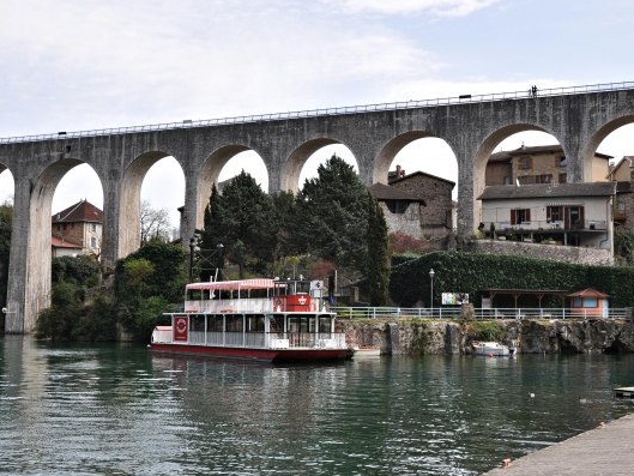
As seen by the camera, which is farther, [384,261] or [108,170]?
[108,170]

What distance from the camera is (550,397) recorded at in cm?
2874

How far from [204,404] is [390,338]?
21605 millimetres

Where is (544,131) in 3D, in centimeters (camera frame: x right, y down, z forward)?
(1514, -709, 6290)

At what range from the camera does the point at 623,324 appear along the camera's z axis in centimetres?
5106

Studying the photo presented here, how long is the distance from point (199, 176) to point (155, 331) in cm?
2456

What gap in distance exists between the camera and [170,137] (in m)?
75.5

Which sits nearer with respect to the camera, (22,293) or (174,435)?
(174,435)

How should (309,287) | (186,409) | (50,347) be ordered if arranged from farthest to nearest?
(50,347)
(309,287)
(186,409)

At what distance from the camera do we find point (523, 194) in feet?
210

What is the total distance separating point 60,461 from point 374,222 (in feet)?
118

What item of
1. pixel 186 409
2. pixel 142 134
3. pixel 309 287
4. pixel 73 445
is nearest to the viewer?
pixel 73 445

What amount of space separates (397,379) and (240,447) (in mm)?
15294

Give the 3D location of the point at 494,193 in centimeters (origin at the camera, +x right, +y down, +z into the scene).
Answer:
(1214, -304, 6491)

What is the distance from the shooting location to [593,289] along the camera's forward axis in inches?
2177

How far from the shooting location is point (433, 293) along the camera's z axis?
54.0m

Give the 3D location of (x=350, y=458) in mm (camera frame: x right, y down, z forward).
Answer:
(659, 4323, 18743)

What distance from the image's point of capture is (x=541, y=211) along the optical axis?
63.3 metres

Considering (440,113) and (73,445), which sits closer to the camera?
(73,445)

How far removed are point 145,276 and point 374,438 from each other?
44725 mm

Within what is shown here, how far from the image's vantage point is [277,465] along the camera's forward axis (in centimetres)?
1803

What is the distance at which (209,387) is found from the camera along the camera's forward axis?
32152mm

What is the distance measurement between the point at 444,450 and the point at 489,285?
118 ft
